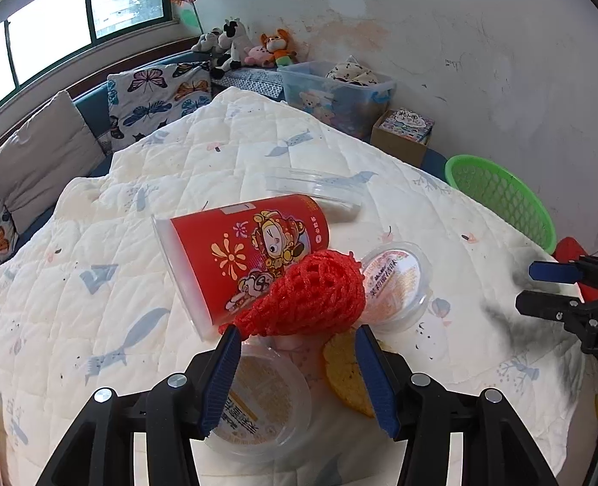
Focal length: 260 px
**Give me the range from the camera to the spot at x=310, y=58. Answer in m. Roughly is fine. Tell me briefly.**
The depth of the spot at x=310, y=58 is 1.10 m.

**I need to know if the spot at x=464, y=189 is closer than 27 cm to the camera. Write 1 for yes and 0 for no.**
0

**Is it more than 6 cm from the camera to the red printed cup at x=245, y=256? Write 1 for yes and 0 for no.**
1

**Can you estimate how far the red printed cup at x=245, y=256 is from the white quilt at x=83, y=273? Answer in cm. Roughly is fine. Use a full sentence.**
The red printed cup at x=245, y=256 lies at a distance from the white quilt at x=83, y=273 of about 21 cm.

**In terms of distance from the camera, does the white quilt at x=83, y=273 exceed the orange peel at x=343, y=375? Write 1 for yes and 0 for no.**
1

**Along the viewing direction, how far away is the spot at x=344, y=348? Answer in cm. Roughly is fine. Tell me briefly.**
The depth of the spot at x=344, y=348 is 15 cm.

